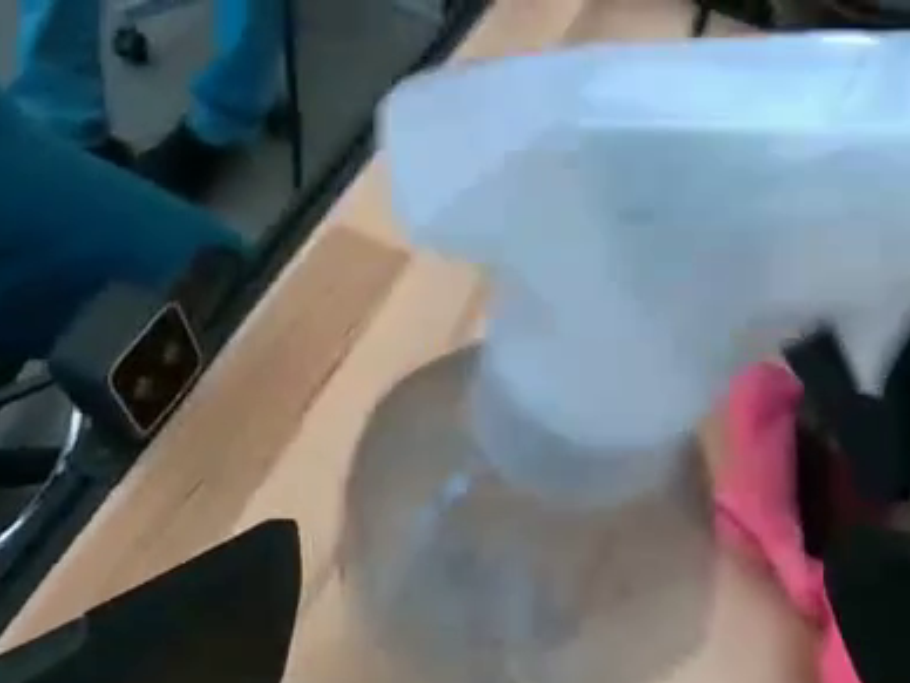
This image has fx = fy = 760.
- what's the side-to-side gap from the fingers to the microfiber cloth located at column 756, row 477
A) 99 millimeters to the right
B) 99 millimeters to the left
- A
- I need to line up with the bottle located at column 709, row 198. How far sideways? (Unit: millimetres)
- 15 millimeters to the right
- How far forward until the jaws are level with the microfiber cloth located at column 756, row 477?
A) 52 millimeters
B) 407 millimeters
C) 103 millimeters
D) 205 millimeters
- D
- In image space from the wrist cam, does the gripper go up or down toward the bottle located at column 709, row 198?
A) down
B) up
- B
